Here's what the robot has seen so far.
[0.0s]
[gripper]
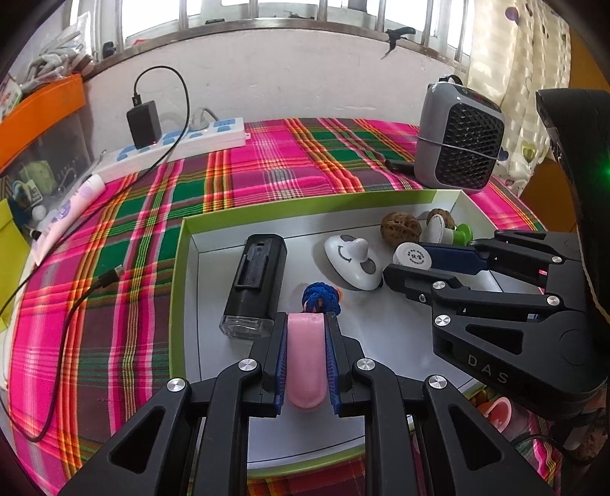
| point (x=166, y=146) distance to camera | 25.2 cm |
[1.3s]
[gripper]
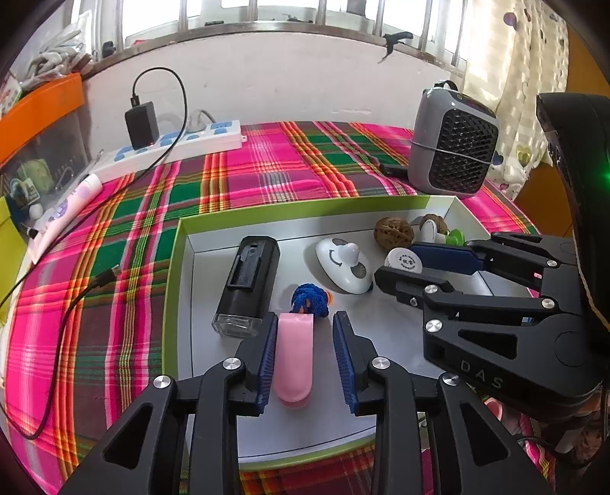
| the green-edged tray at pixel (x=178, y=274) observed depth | 12.2 cm |
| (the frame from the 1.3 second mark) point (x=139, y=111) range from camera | 21.4 cm |
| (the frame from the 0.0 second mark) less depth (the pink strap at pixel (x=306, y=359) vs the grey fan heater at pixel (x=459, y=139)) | the pink strap |
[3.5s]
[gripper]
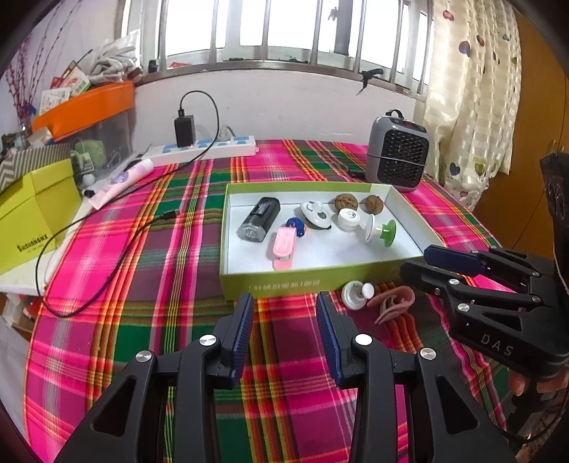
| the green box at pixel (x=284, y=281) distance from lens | 17.0 cm |
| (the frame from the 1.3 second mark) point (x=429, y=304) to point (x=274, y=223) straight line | 11.2 cm |
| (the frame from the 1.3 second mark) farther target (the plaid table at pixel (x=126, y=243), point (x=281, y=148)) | point (x=281, y=148) |
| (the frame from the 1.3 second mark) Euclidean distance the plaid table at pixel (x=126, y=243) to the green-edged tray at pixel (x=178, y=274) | 10.3 cm |
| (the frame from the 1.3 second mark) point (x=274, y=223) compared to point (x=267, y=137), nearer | point (x=274, y=223) |
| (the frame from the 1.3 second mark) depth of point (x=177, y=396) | 6.1 cm |
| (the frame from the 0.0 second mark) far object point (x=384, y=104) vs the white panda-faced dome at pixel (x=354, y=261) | point (x=384, y=104) |
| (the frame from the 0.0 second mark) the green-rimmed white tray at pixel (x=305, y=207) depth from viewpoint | 15.6 cm |
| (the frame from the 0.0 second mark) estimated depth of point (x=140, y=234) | 17.6 cm |
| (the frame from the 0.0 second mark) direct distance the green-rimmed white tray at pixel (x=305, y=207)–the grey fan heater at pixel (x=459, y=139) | 18.4 cm |
